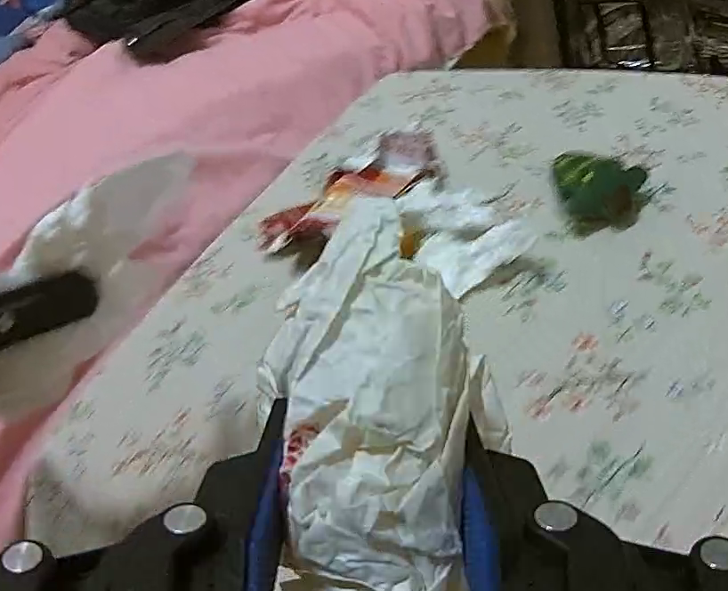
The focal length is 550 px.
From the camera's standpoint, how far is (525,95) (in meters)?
0.446

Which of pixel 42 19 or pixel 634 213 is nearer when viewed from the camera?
pixel 634 213

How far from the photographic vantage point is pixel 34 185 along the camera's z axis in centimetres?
45.7

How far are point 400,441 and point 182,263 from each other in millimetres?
337

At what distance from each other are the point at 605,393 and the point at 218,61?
22.90 inches

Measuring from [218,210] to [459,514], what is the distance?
1.238 feet

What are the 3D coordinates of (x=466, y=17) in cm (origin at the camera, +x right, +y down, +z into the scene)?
(14.1, -38.3, 67.8)

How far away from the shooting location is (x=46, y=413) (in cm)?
31.5

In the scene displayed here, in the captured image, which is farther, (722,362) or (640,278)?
(640,278)

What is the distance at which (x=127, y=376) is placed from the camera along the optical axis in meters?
0.319

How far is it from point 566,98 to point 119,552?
0.464 m

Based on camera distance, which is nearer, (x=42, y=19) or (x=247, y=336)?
(x=247, y=336)

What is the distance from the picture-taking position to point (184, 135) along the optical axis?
46.7cm

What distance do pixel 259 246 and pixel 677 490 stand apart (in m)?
0.304

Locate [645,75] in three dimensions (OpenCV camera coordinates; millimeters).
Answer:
(256, -200, 423)

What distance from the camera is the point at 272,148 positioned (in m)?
0.488

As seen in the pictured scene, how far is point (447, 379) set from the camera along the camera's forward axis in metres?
0.107

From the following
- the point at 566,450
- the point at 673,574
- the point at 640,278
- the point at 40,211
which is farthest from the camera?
the point at 40,211

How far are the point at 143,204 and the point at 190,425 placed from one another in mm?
134

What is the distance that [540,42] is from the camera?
119.4 cm

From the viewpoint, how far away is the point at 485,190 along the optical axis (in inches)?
14.34

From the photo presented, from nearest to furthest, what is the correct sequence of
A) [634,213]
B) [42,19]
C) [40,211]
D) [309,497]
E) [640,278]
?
[309,497]
[640,278]
[634,213]
[40,211]
[42,19]

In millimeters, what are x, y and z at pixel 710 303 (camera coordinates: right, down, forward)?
(176, 5, 239)
